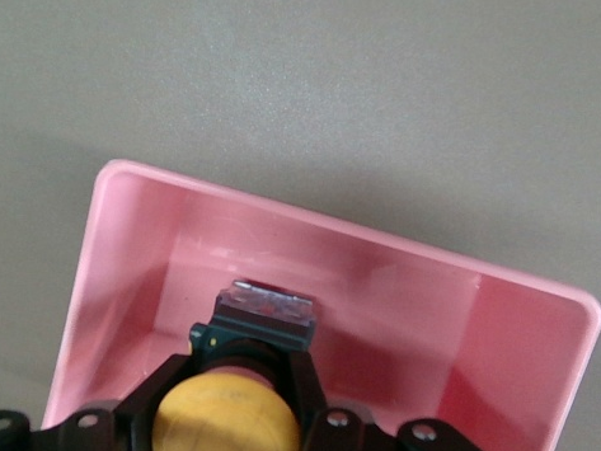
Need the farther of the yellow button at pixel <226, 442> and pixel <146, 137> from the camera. pixel <146, 137>
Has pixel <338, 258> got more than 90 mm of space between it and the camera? Yes.
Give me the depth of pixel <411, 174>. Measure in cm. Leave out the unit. 20.1
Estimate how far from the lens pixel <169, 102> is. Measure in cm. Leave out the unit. 20.2
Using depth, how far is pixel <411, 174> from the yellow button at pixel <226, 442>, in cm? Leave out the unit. 12.6
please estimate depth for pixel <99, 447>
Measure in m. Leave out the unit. 0.099
